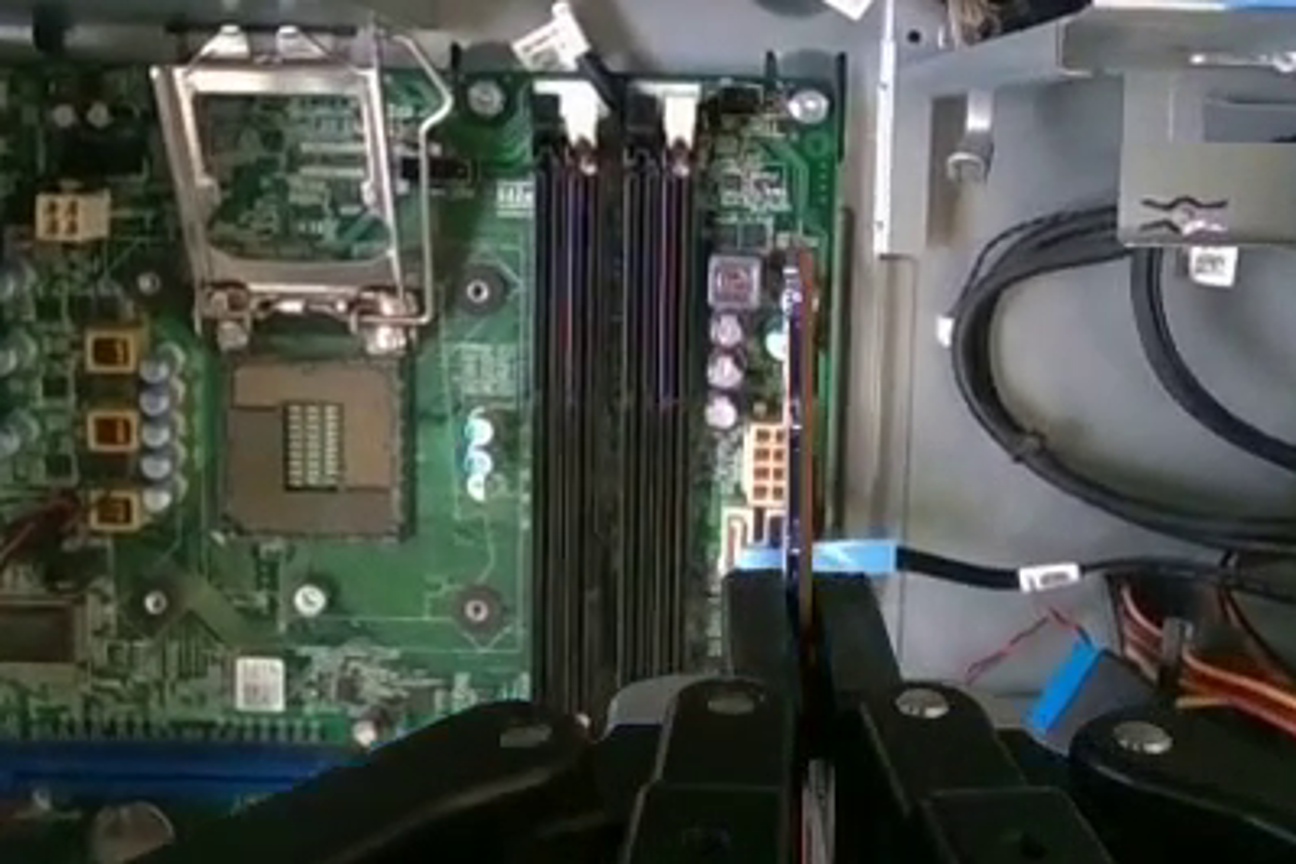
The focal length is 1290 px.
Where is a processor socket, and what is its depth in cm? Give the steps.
Position in the image: (303, 423)
Opposite edges: (228, 449), (401, 449)
Size in the image = 401 - 228 = 173 px
True size ~ 3.9 cm
Distance = focal length * true size / size in the image = 1290 * 3.9 / 173 = 29.1 cm
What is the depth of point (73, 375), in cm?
29.0
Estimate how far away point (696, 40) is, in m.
0.294
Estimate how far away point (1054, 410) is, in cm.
31.1
